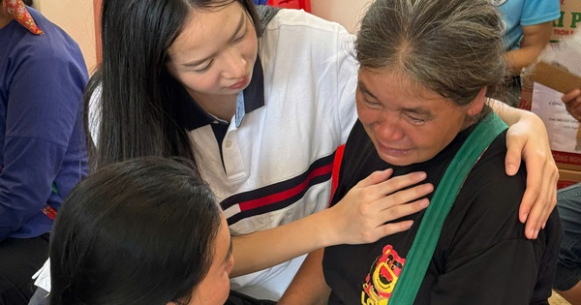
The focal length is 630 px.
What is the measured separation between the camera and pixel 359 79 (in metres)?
0.85

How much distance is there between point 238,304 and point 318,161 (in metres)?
0.31

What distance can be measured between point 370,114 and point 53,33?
3.44 ft

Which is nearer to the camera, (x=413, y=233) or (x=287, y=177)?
(x=413, y=233)

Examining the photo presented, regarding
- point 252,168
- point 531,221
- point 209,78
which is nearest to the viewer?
point 531,221

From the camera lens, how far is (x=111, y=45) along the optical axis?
1.03m

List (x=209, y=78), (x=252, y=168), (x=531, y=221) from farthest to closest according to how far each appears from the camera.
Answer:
(x=252, y=168)
(x=209, y=78)
(x=531, y=221)

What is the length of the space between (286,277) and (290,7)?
1372 mm

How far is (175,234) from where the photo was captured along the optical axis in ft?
2.62

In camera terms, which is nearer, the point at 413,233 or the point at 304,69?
the point at 413,233

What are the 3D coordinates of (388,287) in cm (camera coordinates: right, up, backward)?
(14, -19, -89)

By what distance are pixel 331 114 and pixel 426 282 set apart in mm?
414

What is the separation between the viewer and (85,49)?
2.74m

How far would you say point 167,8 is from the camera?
0.94 m

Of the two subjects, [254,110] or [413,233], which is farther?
[254,110]

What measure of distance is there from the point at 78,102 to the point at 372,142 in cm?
86

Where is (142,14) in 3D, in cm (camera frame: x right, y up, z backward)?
(-22, 21, -96)

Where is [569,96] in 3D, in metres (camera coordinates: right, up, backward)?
(0.65, 0.13, -1.48)

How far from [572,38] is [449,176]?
0.89 metres

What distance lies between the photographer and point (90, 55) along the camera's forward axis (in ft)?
9.04

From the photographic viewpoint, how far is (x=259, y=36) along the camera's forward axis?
3.69 feet

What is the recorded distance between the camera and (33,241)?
1601mm

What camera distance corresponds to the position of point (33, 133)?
1513mm
